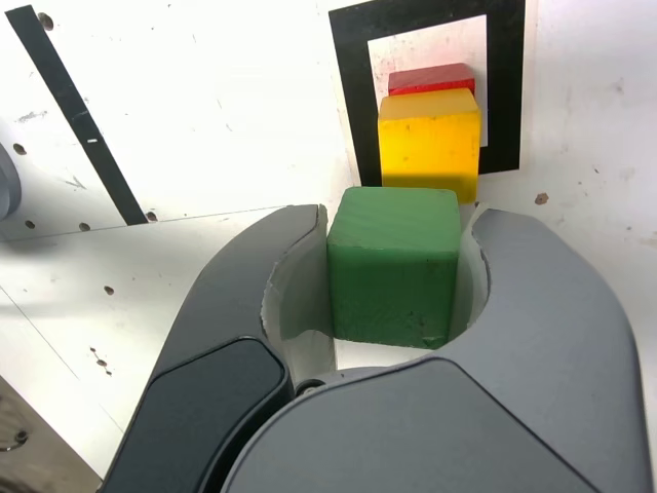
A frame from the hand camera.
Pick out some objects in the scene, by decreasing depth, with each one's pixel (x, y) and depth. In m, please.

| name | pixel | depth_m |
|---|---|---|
| red block | [451, 76] | 0.194 |
| yellow block | [432, 139] | 0.161 |

